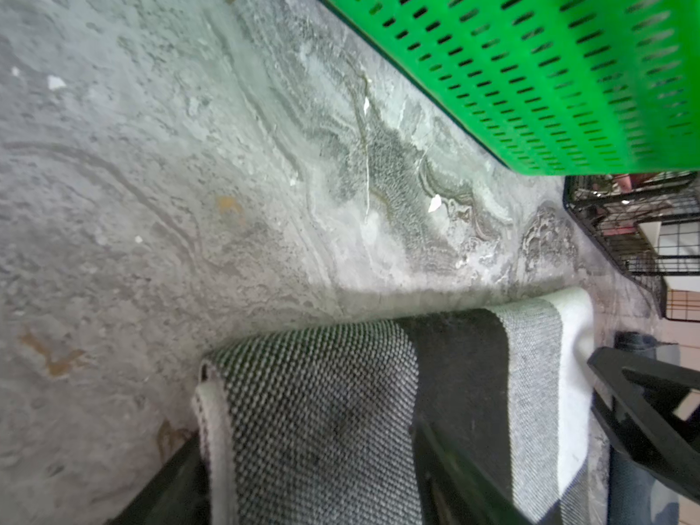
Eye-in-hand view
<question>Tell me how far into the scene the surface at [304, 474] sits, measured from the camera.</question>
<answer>Estimated at 3.3 inches.</answer>
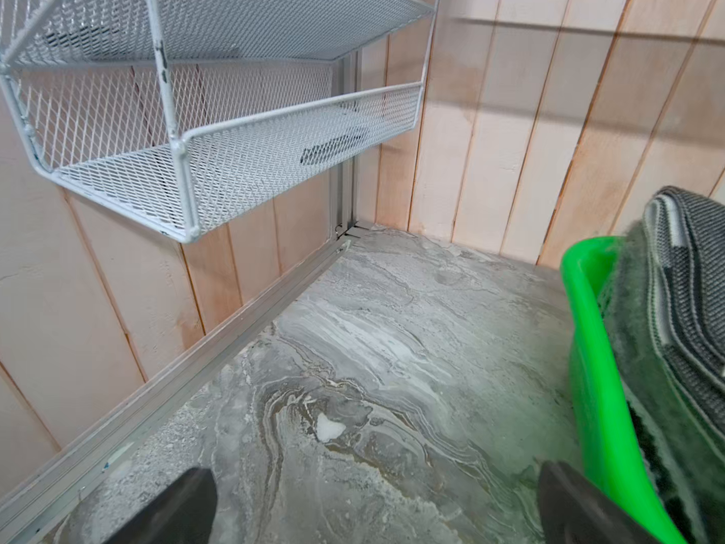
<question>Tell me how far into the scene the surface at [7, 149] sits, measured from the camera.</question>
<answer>Estimated at 7.7 inches.</answer>
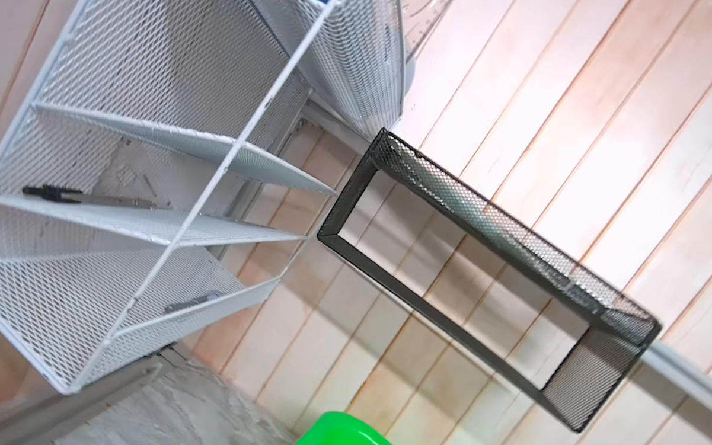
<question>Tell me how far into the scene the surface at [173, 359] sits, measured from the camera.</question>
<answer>Estimated at 20.1 inches.</answer>
